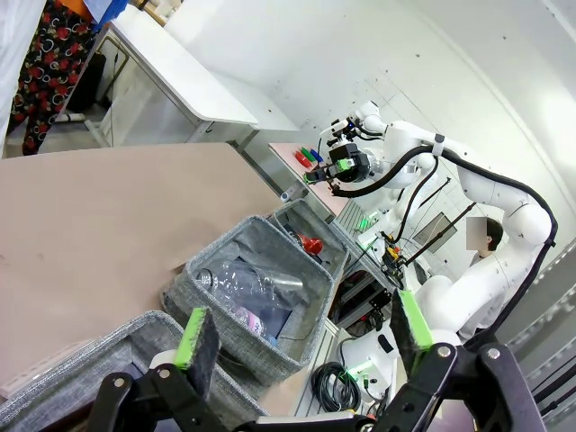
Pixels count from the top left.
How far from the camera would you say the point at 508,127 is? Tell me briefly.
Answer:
Relative to the camera, the point at 508,127 sits at a depth of 2.713 metres.
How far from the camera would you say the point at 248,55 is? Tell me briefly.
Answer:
Relative to the camera, the point at 248,55 sits at a depth of 2.339 metres.
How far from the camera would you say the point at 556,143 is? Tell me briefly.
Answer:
Relative to the camera, the point at 556,143 sits at a depth of 2.476 metres.
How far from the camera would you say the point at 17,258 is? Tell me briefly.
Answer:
Relative to the camera, the point at 17,258 sits at a depth of 0.302 metres.
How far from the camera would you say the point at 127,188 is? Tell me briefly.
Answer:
Relative to the camera, the point at 127,188 sits at a depth of 0.560 metres.
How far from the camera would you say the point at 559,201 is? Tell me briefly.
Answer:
Relative to the camera, the point at 559,201 sits at a depth of 2.700 metres.
